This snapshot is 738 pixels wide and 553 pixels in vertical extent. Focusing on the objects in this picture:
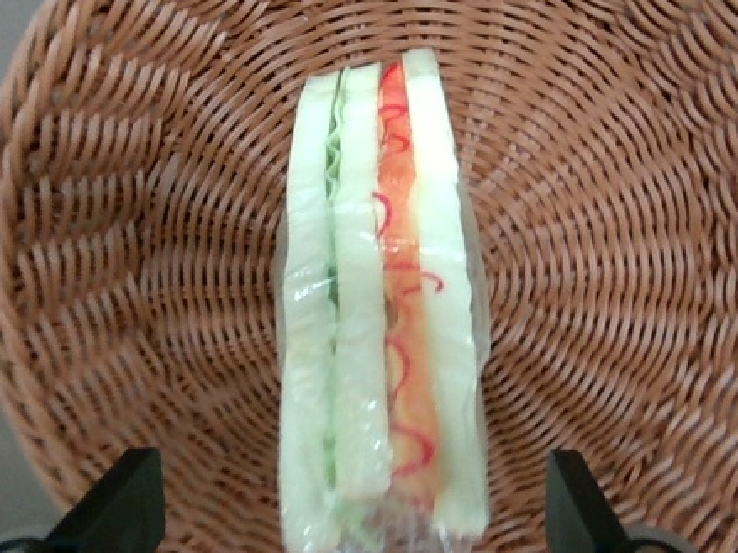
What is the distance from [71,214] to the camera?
0.754ft

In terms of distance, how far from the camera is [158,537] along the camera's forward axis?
0.504 ft

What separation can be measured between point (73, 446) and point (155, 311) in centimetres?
5.6

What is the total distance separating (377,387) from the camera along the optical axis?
0.492 feet

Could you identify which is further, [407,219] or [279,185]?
[279,185]

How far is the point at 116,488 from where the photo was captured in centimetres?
13.3

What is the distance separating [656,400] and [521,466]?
0.059 m

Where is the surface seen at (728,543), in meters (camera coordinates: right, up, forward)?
(0.125, -0.093, 0.221)

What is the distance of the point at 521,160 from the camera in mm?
238

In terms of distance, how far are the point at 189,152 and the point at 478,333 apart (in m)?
0.141

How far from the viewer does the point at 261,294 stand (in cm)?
25.5

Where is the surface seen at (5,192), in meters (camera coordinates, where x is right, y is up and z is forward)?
(-0.112, 0.026, 0.207)

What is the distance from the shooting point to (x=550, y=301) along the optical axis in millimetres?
249

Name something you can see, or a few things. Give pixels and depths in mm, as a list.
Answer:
- wicker basket [673,93]: 230 mm
- sandwich [380,347]: 153 mm

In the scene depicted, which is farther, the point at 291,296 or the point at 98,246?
the point at 98,246

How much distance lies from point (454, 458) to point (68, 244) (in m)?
0.159

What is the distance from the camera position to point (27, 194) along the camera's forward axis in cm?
21.4

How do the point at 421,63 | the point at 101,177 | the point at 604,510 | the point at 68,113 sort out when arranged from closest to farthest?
the point at 604,510
the point at 421,63
the point at 68,113
the point at 101,177
